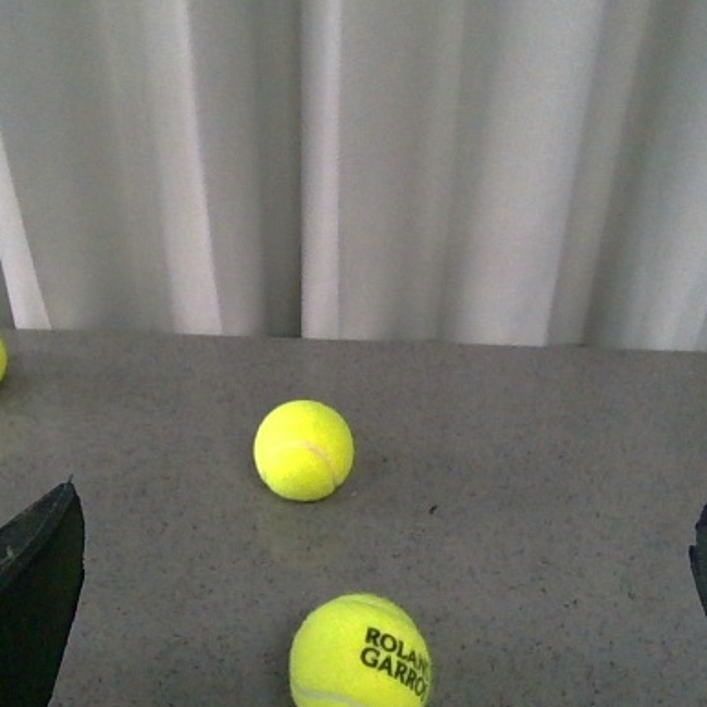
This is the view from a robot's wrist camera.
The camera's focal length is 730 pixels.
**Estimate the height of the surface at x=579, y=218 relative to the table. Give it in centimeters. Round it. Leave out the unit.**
12

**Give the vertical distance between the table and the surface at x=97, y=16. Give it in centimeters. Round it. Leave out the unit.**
28

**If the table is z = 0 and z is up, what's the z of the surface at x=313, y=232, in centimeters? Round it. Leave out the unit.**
11

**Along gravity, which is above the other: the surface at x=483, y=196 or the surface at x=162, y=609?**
surface at x=483, y=196

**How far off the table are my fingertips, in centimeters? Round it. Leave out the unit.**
27

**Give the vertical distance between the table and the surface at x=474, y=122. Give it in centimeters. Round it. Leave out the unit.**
20

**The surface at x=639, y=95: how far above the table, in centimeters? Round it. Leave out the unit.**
23

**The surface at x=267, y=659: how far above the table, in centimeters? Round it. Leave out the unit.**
0

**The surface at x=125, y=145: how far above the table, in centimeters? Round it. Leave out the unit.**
18

